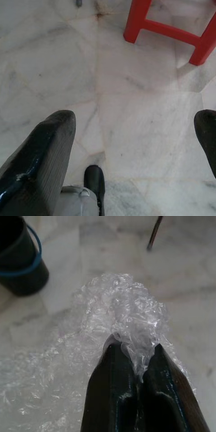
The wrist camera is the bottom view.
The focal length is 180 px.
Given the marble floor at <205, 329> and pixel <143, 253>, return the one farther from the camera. That's pixel <143, 253>.
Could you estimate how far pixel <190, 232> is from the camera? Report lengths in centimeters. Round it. 100 cm or so.
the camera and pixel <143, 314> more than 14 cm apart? Nope
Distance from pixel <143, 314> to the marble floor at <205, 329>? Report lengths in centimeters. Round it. About 81 cm apart.
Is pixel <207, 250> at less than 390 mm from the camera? Nope
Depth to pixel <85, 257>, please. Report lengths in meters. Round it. The depth is 1.04 m.
